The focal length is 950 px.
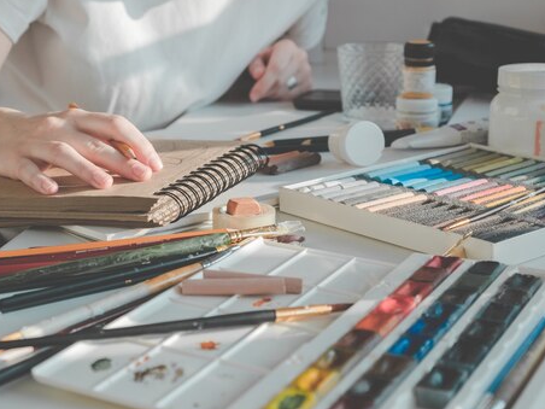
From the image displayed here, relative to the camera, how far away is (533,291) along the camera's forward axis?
620mm

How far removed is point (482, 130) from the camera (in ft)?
3.52

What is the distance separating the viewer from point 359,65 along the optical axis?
126 cm

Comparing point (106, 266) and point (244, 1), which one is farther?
point (244, 1)

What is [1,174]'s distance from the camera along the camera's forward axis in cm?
91

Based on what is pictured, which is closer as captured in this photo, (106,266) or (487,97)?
(106,266)

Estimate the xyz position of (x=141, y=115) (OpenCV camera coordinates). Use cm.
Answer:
(-18, -12, 132)

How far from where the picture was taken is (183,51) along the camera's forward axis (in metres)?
1.33

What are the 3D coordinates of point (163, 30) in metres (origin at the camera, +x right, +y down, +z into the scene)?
(-0.15, -0.24, 1.30)

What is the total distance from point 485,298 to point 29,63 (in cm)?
87

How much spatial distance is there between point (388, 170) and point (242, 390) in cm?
45

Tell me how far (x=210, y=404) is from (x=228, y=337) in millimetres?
85

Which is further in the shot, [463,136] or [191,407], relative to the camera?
[463,136]

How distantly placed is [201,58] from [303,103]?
16 centimetres

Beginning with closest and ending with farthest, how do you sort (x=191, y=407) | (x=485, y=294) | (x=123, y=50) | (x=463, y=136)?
(x=191, y=407)
(x=485, y=294)
(x=463, y=136)
(x=123, y=50)

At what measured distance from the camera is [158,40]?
4.26ft

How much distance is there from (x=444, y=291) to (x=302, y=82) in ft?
2.69

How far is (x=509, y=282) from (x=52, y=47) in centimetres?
80

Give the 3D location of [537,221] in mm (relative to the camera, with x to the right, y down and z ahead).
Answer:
(213, 14, 778)

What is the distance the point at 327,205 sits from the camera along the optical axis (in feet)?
2.73

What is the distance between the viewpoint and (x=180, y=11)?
1.30 meters

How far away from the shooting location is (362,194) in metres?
0.85

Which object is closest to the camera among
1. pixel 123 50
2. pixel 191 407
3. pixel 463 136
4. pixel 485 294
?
pixel 191 407
